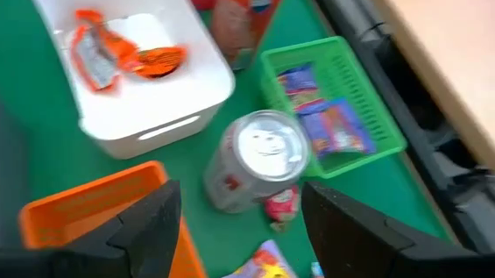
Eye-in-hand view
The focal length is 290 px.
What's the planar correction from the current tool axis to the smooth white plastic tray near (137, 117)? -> Aligning the claw with the smooth white plastic tray near (137, 117) in gripper coordinates takes 0.094 m to the left and 0.022 m down.
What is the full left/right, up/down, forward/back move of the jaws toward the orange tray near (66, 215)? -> I'd say 0.140 m to the left, 0.086 m down and 0.117 m forward.
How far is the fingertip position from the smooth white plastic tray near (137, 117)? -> I'd put it at 0.235 m.
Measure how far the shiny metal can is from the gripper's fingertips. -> 0.088 m from the fingertips.
